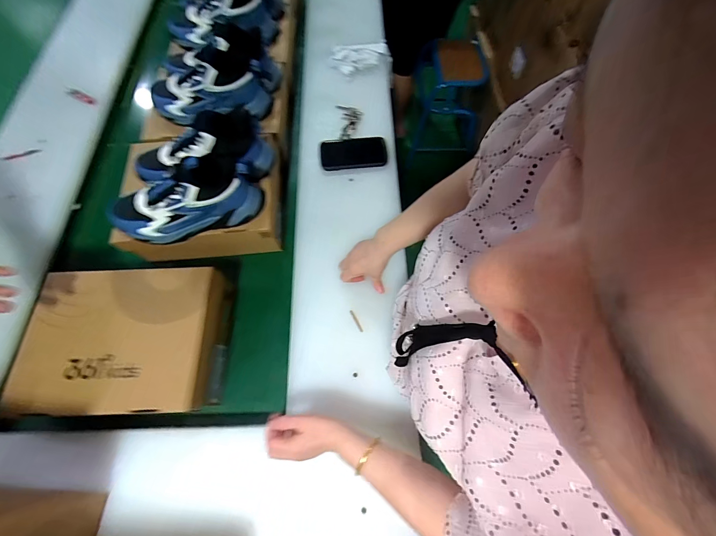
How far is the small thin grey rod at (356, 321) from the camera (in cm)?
62.2
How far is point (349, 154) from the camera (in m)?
0.770
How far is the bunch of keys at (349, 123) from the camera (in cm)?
83.1
